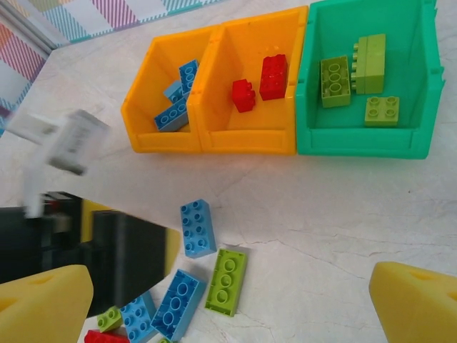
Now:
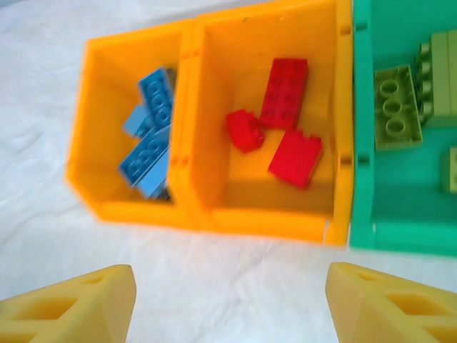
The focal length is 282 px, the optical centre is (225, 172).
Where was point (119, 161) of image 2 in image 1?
[156, 114]
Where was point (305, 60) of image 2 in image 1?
[284, 54]
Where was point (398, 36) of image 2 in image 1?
[340, 39]
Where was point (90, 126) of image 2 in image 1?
[143, 84]
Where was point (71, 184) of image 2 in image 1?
[123, 113]
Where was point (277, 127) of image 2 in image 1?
[264, 95]
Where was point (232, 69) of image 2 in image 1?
[240, 62]
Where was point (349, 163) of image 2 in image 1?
[293, 85]
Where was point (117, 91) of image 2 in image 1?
[164, 72]
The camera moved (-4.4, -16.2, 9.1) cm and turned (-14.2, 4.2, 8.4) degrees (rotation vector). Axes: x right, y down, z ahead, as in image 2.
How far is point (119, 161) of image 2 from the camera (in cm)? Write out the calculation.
Same point in image 1: (156, 114)
Lens distortion: small
Corrected for the turn = (156, 114) rotated by (14.2, -4.2, -8.4) degrees = (113, 47)
Shift in y = 47 − 161 = -114 px
Pixels from centre = 47 − 172 = -125 px
Depth = (focal length × move down − pixels from centre × move ahead) / shift = (282 × (-16.2) − (-125) × 9.1) / (-114) = (-4568.4 − (-1137.5)) / (-114) = -3430.9 / (-114) = 30.1 cm
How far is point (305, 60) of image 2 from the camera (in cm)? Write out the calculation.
Same point in image 1: (284, 54)
Lens distortion: small
Corrected for the turn = (284, 54) rotated by (14.2, -4.2, -8.4) degrees = (244, -45)
Shift in y = -45 − 60 = -105 px
Pixels from centre = -45 − 172 = -217 px
Depth = (focal length × move down − pixels from centre × move ahead) / shift = (282 × (-16.2) − (-217) × 9.1) / (-105) = (-4568.4 − (-1974.7)) / (-105) = -2593.7 / (-105) = 24.7 cm
